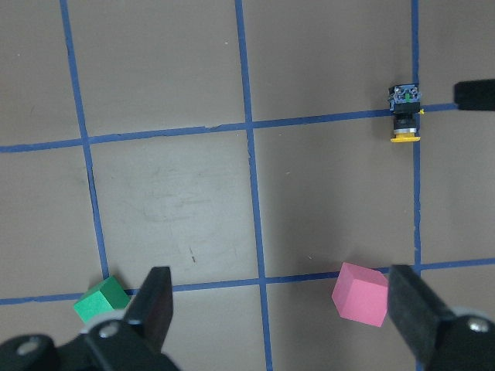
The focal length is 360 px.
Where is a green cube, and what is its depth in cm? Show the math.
Pixel: (107, 297)
Edges: (92, 287), (106, 312)
Size in pixels = √((106 − 92)² + (312 − 287)²) = 29 px
Real size ≈ 4.3 cm
Depth = focal length × real size / size in pixels = 360 × 4.3 / 29 = 53.4 cm
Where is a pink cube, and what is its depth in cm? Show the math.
Pixel: (361, 287)
Edges: (354, 320), (368, 268)
Size in pixels = √((368 − 354)² + (320 − 268)²) = 54 px
Real size ≈ 7.8 cm
Depth = focal length × real size / size in pixels = 360 × 7.8 / 54 = 52.0 cm
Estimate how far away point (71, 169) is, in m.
0.528
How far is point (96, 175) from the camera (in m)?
0.529
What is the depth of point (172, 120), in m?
0.515
